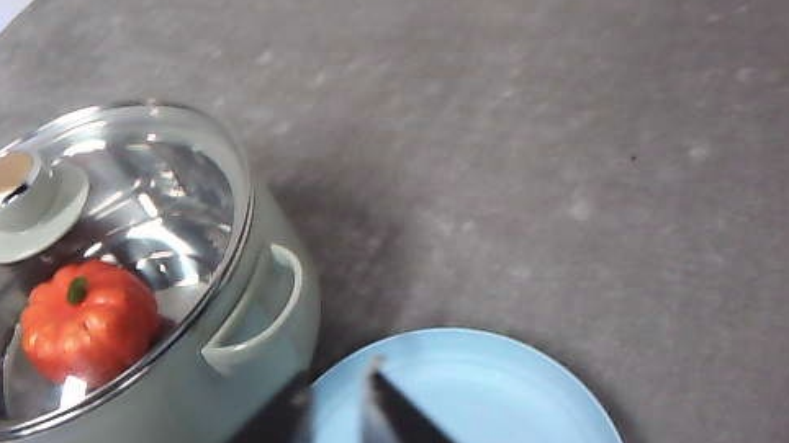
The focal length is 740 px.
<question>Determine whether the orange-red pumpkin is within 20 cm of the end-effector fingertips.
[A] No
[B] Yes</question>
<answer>[A]</answer>
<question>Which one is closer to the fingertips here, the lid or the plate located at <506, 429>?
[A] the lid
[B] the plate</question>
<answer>[B]</answer>
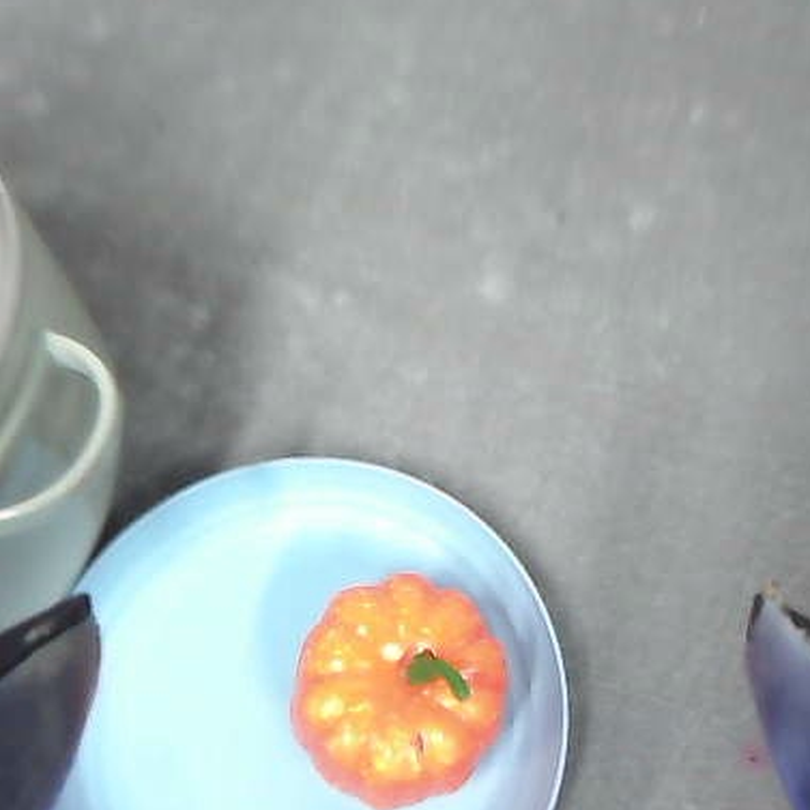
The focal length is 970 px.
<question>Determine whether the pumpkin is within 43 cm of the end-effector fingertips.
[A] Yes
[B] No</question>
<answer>[A]</answer>
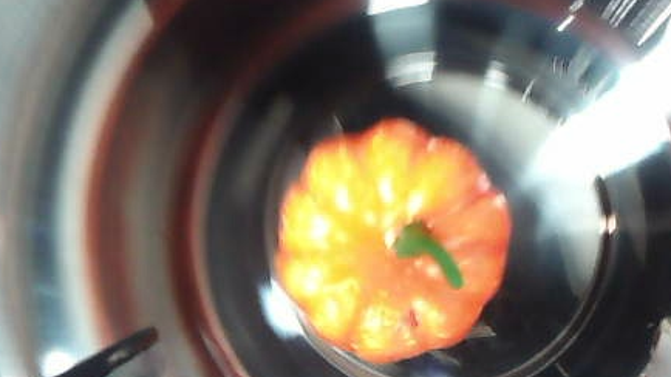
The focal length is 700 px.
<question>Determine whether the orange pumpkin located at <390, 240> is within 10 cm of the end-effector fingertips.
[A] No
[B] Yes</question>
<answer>[B]</answer>
